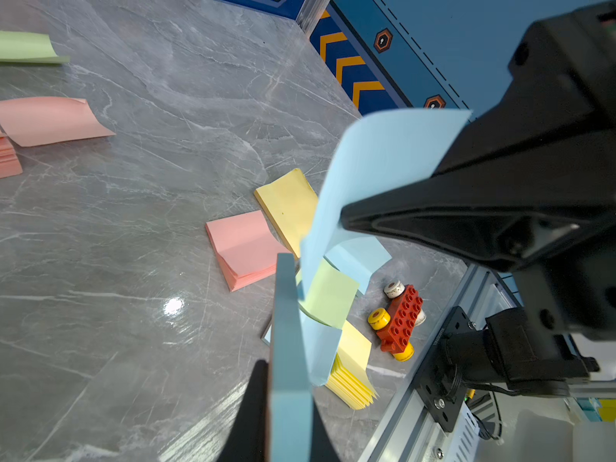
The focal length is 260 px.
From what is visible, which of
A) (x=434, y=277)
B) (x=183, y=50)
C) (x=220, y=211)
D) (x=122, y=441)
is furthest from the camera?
(x=434, y=277)

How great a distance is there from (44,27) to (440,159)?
442 mm

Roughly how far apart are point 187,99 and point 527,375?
0.526 metres

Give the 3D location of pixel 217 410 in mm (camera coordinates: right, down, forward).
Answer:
(-79, 146, 219)

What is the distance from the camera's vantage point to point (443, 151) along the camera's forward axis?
0.340 feet

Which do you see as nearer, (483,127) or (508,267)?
(483,127)

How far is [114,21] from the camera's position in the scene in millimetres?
329

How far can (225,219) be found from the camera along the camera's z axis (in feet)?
0.960

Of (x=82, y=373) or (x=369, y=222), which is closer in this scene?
(x=369, y=222)

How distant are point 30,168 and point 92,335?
0.154m

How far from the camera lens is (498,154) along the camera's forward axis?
0.317ft

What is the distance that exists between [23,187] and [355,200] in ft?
0.916

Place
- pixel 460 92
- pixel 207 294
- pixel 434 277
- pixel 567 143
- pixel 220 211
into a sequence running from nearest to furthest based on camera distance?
pixel 567 143 → pixel 207 294 → pixel 220 211 → pixel 434 277 → pixel 460 92

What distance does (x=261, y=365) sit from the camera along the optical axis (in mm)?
83

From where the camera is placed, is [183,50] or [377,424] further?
[183,50]

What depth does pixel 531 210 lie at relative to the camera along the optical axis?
3.45 inches

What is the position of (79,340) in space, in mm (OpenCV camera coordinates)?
(-176, 79, 181)

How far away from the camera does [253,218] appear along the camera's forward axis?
317 mm

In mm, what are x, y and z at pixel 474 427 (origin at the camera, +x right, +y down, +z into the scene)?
(233, 261, 402)

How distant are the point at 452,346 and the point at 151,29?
0.634 m

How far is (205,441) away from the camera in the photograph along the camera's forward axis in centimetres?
20.5

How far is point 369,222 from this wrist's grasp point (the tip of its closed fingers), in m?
0.069

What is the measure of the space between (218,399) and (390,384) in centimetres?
22.4

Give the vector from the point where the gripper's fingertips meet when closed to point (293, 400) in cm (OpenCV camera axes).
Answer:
(0.8, -1.5, -4.0)

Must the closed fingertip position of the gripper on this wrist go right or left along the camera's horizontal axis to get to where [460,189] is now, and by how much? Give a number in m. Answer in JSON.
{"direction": "right", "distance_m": 0.064}

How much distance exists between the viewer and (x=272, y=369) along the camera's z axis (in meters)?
0.061

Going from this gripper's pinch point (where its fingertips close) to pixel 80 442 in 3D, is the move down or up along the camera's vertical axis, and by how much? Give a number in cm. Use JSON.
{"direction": "down", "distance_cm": 8.7}
